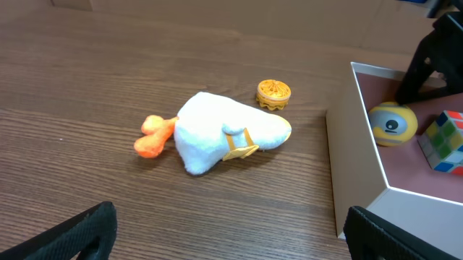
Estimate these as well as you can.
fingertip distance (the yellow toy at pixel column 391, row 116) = 285 millimetres
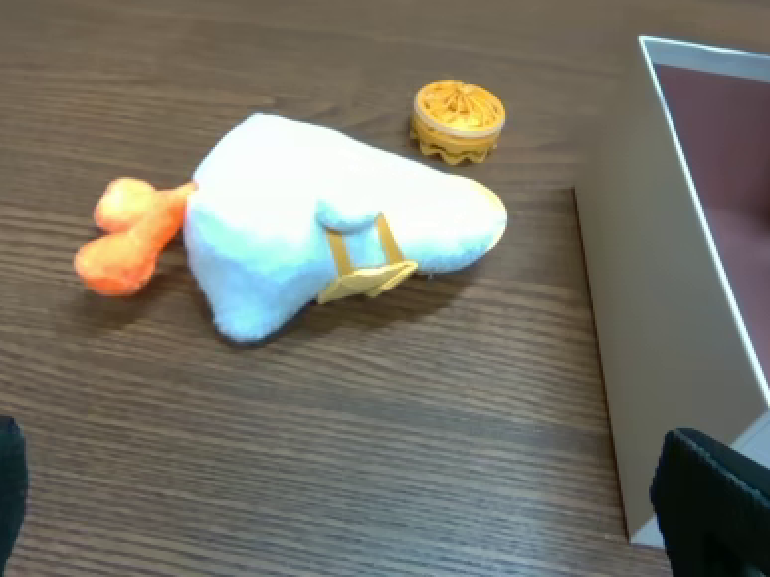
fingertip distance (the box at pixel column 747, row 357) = 127 millimetres
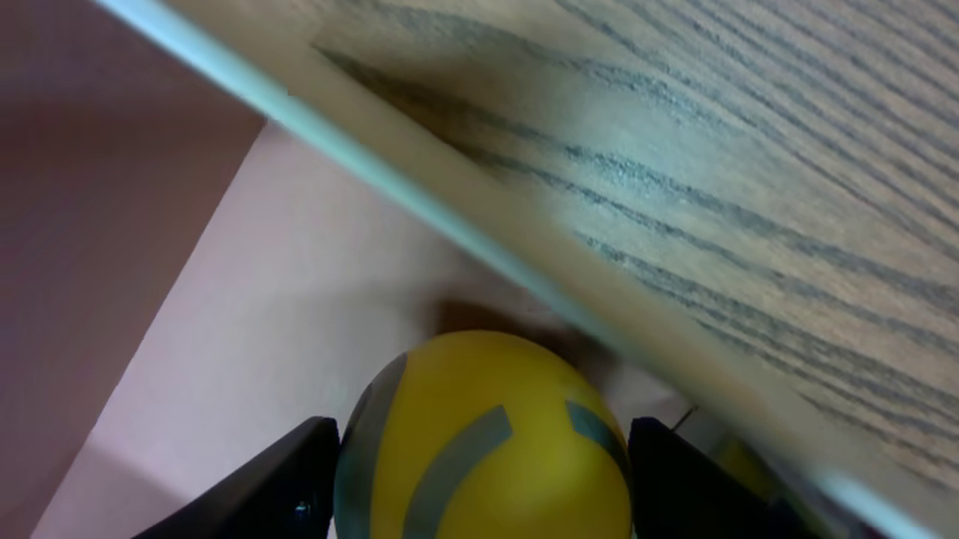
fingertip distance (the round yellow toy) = 18 millimetres
